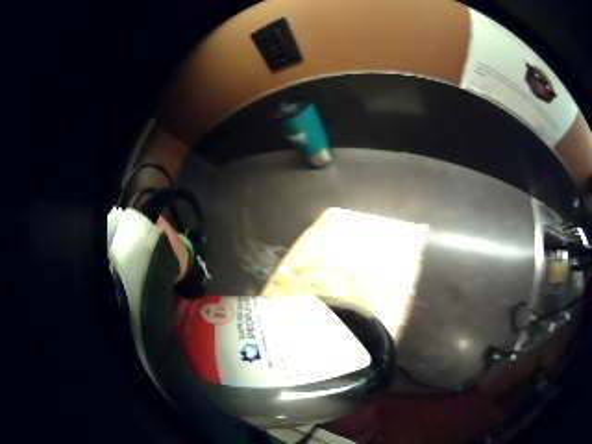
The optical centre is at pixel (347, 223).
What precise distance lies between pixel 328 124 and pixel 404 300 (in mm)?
459

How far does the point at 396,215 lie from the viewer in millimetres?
326

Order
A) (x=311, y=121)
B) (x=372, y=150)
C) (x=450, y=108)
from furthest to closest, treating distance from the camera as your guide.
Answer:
(x=372, y=150) > (x=311, y=121) > (x=450, y=108)

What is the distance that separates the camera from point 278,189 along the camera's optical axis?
0.44 m

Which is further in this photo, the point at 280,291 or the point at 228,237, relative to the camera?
the point at 228,237

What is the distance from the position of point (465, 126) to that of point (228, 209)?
2.647 feet

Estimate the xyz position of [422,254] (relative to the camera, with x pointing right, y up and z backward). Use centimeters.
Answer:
(15.8, -6.4, -28.9)

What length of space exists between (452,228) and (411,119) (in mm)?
263

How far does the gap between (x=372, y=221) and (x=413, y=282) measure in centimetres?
15.7

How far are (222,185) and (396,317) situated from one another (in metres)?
0.86

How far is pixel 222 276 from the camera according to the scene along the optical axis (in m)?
0.40

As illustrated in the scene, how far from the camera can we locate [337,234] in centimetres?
33.8

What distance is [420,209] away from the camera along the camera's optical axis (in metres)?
0.32

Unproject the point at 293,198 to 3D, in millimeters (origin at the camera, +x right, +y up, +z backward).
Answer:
(-153, 71, -411)

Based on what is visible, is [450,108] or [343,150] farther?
[343,150]

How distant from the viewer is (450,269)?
0.879 ft

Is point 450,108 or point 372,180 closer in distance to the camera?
point 450,108

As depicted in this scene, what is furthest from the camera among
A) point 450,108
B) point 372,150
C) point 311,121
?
point 372,150

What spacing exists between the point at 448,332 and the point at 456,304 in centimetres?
7.0

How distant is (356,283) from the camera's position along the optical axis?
11.85 inches

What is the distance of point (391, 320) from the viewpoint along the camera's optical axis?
26.5 centimetres

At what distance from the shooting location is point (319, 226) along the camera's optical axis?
13.93 inches

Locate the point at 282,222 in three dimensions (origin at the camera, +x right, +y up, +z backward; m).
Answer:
(-0.179, 0.003, -0.395)
